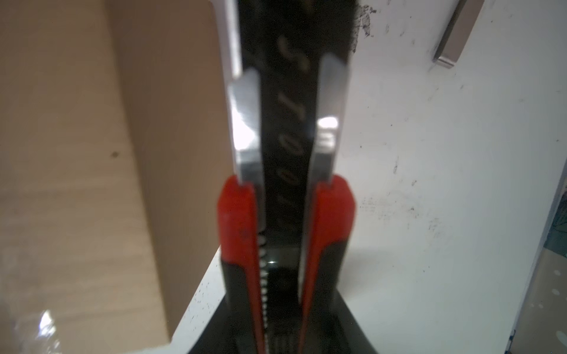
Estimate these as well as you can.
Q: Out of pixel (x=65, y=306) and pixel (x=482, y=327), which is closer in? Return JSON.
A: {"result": "pixel (x=65, y=306)"}
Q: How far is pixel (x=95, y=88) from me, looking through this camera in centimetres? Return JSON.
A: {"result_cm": 7.7}
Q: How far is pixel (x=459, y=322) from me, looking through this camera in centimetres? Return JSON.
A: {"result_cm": 30.5}
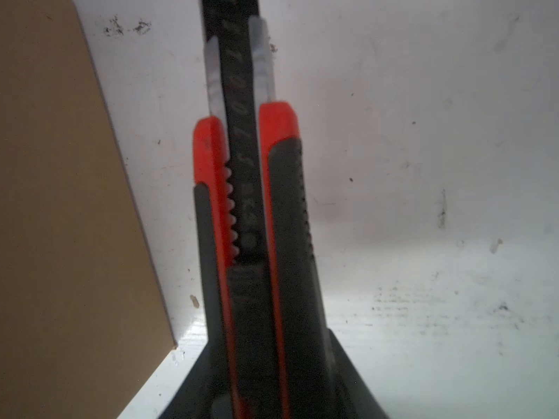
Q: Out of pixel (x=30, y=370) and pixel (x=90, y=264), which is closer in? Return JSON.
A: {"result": "pixel (x=30, y=370)"}
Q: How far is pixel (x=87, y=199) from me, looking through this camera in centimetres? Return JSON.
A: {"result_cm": 13.1}
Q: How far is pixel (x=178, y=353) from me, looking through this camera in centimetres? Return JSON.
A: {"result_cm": 16.8}
